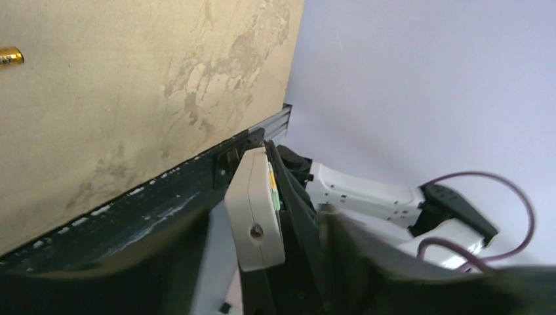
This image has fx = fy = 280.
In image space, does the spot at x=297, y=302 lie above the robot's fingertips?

no

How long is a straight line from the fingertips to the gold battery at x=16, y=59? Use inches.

7.0

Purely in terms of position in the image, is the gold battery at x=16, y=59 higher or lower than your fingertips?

higher

